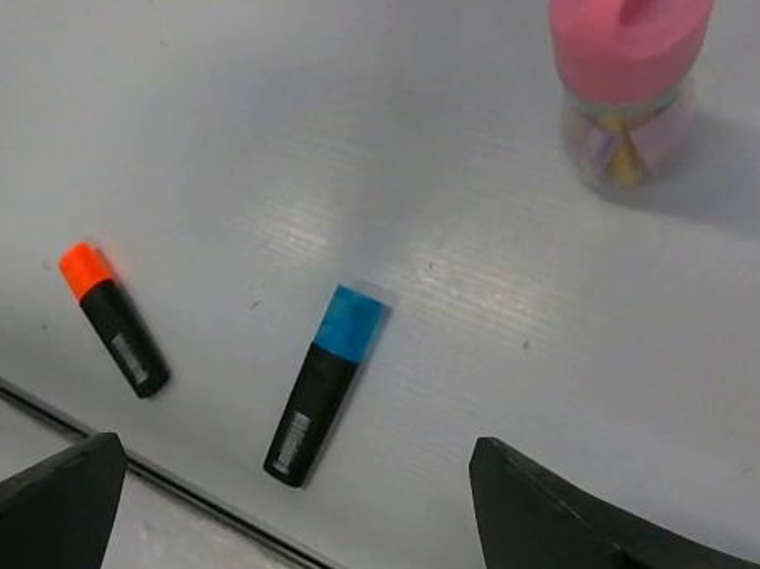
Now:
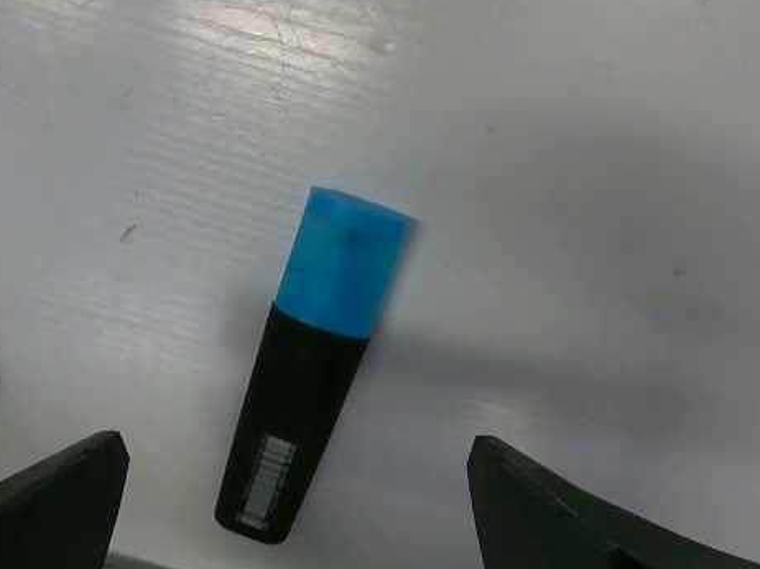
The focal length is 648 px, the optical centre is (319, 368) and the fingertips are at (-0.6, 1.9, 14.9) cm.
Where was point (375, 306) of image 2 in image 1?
[364, 346]
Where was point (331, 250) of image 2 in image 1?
[344, 315]
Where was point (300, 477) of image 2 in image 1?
[313, 443]
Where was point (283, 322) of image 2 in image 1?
[316, 349]
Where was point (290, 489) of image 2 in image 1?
[305, 448]
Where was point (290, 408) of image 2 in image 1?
[311, 398]
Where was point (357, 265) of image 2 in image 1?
[357, 324]
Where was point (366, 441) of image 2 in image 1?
[355, 430]
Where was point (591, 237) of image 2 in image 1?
[478, 323]
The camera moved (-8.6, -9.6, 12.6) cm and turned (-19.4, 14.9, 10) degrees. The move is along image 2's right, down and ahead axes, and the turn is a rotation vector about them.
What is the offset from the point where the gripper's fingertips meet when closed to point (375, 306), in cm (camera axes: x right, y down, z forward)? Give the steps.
Same point in image 1: (364, 346)
Lens distortion: small
Without the rotation = (364, 346) rotated by (19.4, -14.9, -10) degrees = (164, 119)
Shift in x = 164 − 375 = -211 px
Pixels from centre = 164 − 319 = -155 px
Depth = (focal length × move right − pixels from centre × move ahead) ÷ shift = (648 × (-8.6) − (-155) × 12.6) ÷ (-211) = (-5572.8 − (-1953)) ÷ (-211) = -3619.8 ÷ (-211) = 17.2 cm
Right of the camera = (x − centre x) × depth ÷ focal length = (375 − 319) × 17.2 ÷ 648 = 1.5 cm
Down from the camera = (y − centre y) × depth ÷ focal length = (306 − 368) × 17.2 ÷ 648 = -1.6 cm
Offset = (right, down, depth) − fingertips = (1.5, -1.6, 17.2) − (-0.6, 1.9, 14.9) = (2.1, -3.5, 2.3) cm
Is that point where the fingertips would close? no
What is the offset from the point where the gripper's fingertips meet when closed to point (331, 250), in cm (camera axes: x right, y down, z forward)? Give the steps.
Same point in image 1: (344, 315)
Lens distortion: small
Without the rotation = (344, 315) rotated by (19.4, -14.9, -10) degrees = (135, 85)
Shift in x = 135 − 331 = -196 px
Pixels from centre = 135 − 319 = -184 px
Depth = (focal length × move right − pixels from centre × move ahead) ÷ shift = (648 × (-8.6) − (-184) × 12.6) ÷ (-196) = (-5572.8 − (-2318.4)) ÷ (-196) = -3254.4 ÷ (-196) = 16.6 cm
Right of the camera = (x − centre x) × depth ÷ focal length = (331 − 319) × 16.6 ÷ 648 = 0.3 cm
Down from the camera = (y − centre y) × depth ÷ focal length = (250 − 368) × 16.6 ÷ 648 = -3.0 cm
Offset = (right, down, depth) − fingertips = (0.3, -3.0, 16.6) − (-0.6, 1.9, 14.9) = (0.9, -4.9, 1.7) cm
Is that point where the fingertips would close? no
